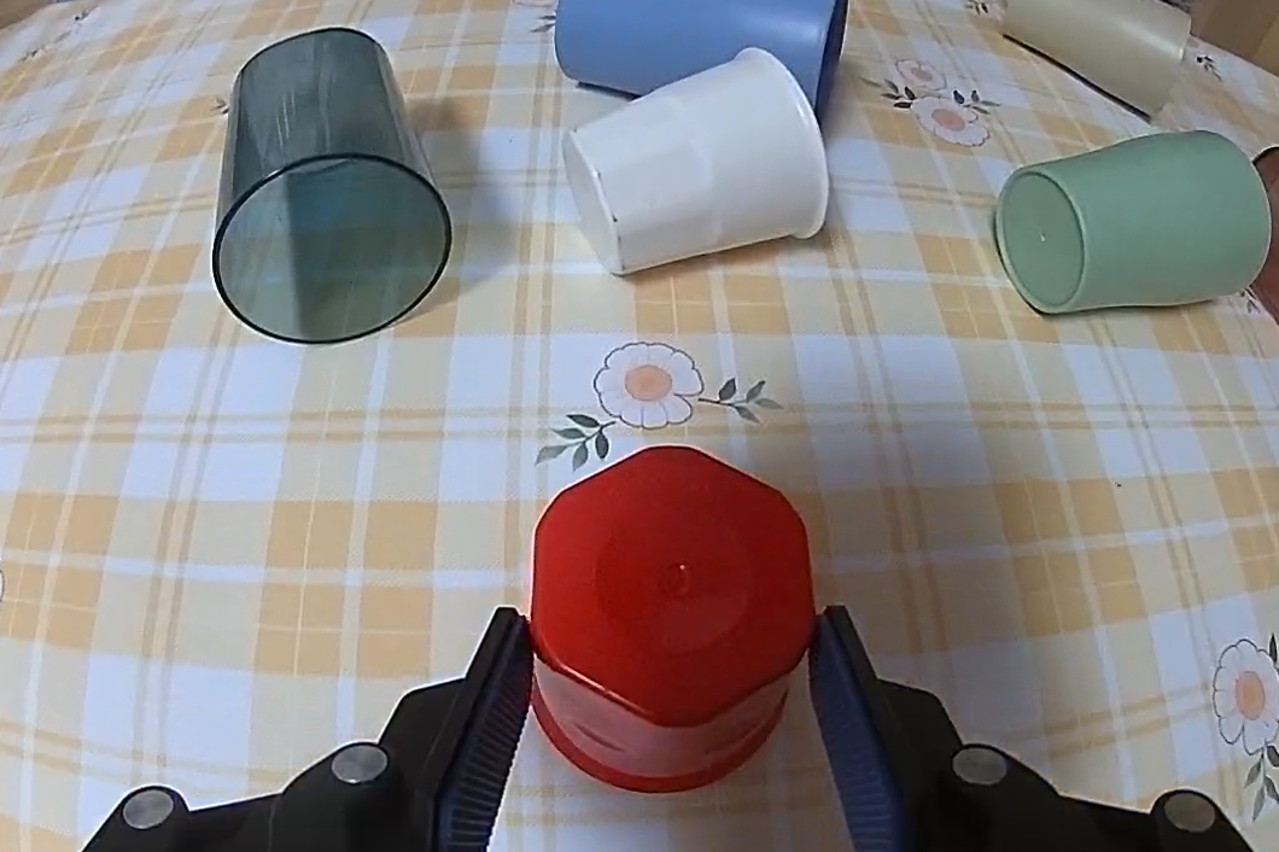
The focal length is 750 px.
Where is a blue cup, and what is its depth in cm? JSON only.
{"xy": [635, 25], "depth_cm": 24.3}
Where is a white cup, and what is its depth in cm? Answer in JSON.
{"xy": [716, 162], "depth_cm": 20.0}
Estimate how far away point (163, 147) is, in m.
0.26
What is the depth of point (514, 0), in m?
0.33
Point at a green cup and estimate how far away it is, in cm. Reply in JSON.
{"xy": [1144, 221], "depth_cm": 21.1}
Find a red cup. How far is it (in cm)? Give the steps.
Location: (669, 565)
Opposite edges: (530, 619), (812, 619)
Span in the image = 812 - 530 = 282 px
Actual span ~ 4.4 cm
Distance = focal length * actual span / span in the image = 750 * 4.4 / 282 = 11.7 cm
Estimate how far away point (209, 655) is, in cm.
16.4
